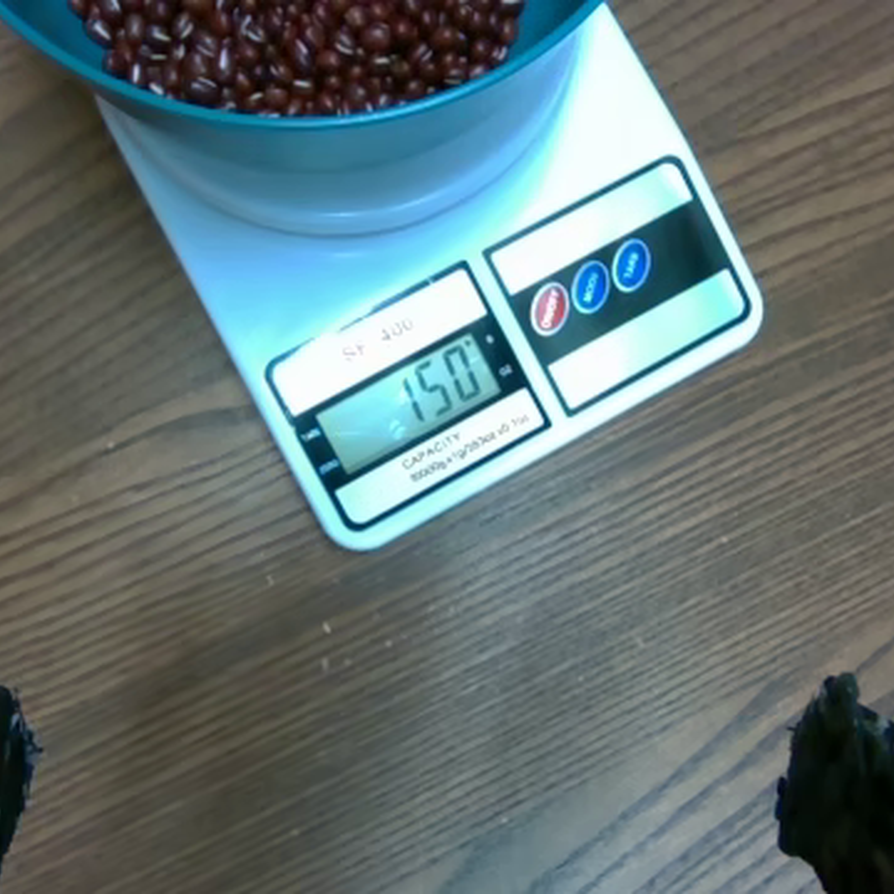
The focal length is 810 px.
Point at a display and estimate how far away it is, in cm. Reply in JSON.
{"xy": [438, 386], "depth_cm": 23.8}
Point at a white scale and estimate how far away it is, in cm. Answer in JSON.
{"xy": [455, 311], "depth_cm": 23.7}
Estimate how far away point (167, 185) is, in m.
0.233
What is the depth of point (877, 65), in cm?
27.3
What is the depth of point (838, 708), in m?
0.089
